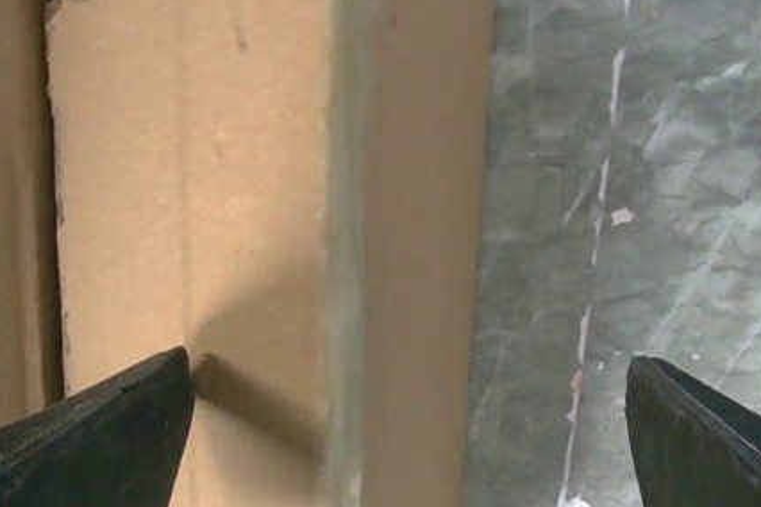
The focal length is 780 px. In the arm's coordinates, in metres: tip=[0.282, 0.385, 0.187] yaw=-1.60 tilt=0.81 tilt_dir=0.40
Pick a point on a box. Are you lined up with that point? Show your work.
Box: at (170, 163)
Spot straight below the gripper: (603, 261)
Error right in the image ~ -0.040 m
Error up in the image ~ 0.040 m
Image right, in the arm's axes = (cos(yaw), sin(yaw)) = (cos(-1.60), sin(-1.60)) = (-0.029, -1.000)
Image up, in the arm's axes = (-sin(yaw), cos(yaw)) = (1.000, -0.029)
Move = error right * image right + error up * image up = -0.040 * (-0.029, -1.000) + 0.040 * (1.000, -0.029) = (0.041, 0.039) m
Target = tip + move = (0.282, 0.385) + (0.041, 0.039) = (0.323, 0.424) m
Distance to move = sqrt(0.041**2 + 0.039**2) = 0.057 m
Lined up (within 0.02 m)? 0.057 >= 0.02, so no
